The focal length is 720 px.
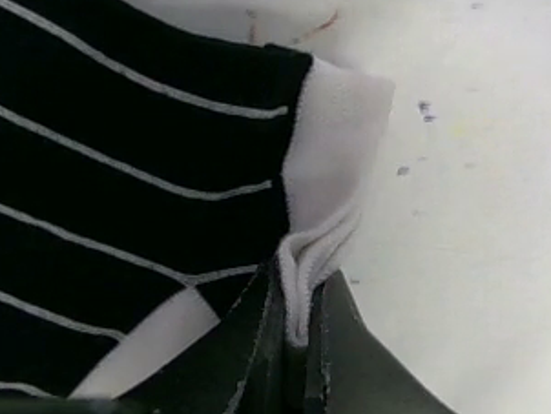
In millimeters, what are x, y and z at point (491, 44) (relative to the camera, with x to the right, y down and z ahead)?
(57, -43, 183)

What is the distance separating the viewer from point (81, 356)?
0.497 feet

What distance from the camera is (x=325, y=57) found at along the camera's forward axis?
163mm

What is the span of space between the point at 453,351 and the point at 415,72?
0.09 m

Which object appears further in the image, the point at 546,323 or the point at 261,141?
the point at 546,323

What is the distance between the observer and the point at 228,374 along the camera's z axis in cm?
8.9

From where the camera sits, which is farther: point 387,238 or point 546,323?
point 546,323

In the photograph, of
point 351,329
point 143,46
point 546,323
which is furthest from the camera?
point 546,323

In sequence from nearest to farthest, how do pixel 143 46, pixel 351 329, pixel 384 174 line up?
1. pixel 351 329
2. pixel 143 46
3. pixel 384 174

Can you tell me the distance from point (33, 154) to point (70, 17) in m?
0.03

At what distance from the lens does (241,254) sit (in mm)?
158

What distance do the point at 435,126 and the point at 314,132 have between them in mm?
42

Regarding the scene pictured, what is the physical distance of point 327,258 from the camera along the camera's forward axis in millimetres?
150

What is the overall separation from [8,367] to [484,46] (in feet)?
0.44

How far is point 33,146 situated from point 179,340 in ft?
0.17

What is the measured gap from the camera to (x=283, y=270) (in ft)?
0.44

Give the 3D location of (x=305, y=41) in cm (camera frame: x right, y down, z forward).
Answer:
(0.7, -3.7, 16.0)

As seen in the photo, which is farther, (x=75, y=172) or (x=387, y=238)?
(x=387, y=238)

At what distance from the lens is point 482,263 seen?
20.3 cm

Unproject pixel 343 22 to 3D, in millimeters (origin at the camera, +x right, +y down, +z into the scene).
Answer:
(16, -42, 162)

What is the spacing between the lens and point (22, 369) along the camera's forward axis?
14.7cm

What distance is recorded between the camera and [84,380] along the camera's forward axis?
153 mm
